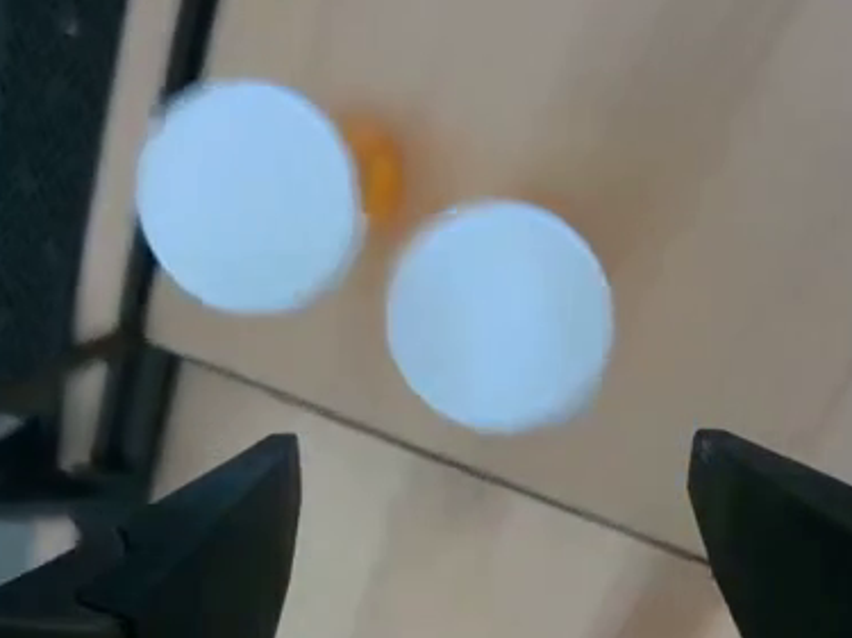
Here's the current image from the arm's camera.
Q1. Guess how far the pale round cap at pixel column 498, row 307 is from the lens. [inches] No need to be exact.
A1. It's about 6 inches away.

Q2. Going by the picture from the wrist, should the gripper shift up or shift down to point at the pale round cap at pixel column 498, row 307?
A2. Up in the wrist-cam view.

